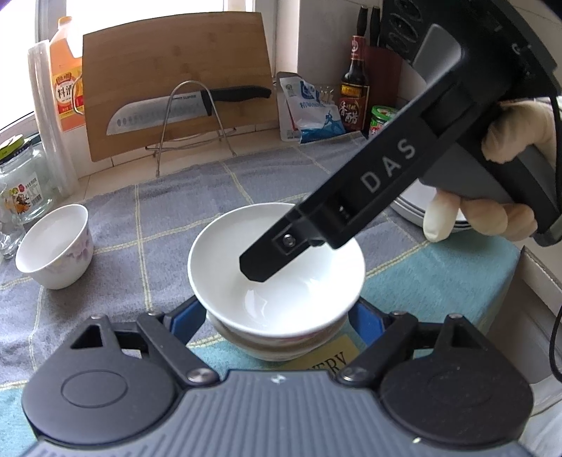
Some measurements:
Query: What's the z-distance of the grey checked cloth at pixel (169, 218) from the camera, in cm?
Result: 31.3
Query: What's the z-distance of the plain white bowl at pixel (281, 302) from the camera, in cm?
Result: 16.4
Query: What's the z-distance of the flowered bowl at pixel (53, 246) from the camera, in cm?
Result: 23.5
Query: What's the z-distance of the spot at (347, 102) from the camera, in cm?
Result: 51.1
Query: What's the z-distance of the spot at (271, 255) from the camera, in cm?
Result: 10.6
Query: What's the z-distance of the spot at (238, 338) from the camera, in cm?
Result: 12.2
